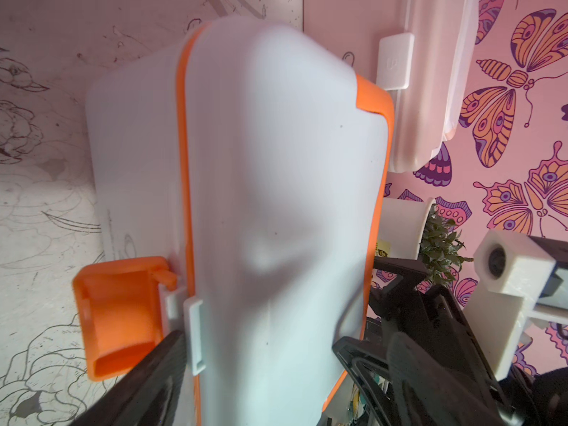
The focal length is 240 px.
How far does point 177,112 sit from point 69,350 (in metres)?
0.200

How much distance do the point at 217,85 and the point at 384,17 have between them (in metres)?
0.256

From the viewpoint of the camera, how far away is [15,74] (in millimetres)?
136

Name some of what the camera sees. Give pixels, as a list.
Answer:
- orange latch [117, 315]

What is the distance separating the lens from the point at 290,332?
0.106 meters

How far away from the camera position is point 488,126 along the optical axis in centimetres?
53.8

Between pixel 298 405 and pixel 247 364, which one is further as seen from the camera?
pixel 298 405

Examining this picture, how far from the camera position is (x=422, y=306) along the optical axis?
0.210m

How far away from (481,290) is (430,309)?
1.83 inches

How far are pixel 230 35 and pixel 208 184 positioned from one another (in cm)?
4.1

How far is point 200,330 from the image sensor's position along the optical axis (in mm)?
92

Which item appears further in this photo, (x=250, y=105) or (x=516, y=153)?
(x=516, y=153)

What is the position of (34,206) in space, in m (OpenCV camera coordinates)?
(-0.153, -0.004, 0.152)

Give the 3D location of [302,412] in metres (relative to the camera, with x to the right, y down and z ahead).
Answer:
(0.011, 0.103, 0.134)

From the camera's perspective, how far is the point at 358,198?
0.434 ft

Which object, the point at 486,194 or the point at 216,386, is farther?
the point at 486,194

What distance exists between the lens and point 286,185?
8.4 centimetres

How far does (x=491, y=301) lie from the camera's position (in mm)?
161
